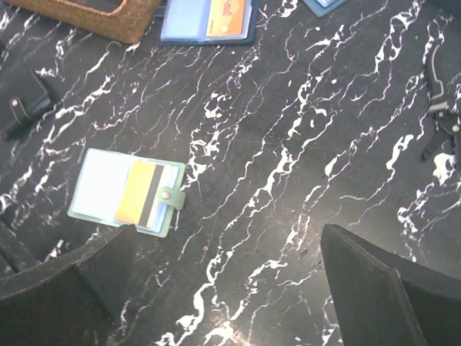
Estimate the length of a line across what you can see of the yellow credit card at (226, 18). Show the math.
Actual size ≈ 5.4 cm
Opposite edges: (208, 18), (243, 18)
Apparent size = 243 - 208 = 35 px
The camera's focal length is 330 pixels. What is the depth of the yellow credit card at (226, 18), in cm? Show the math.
Distance = focal length * actual size / apparent size = 330 * 5.4 / 35 = 50.9 cm
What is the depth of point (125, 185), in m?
0.465
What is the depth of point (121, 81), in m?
0.528
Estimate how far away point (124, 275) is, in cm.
13.0
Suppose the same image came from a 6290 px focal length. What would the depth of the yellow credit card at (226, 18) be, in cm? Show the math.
Distance = focal length * actual size / apparent size = 6290 * 5.4 / 35 = 970.5 cm
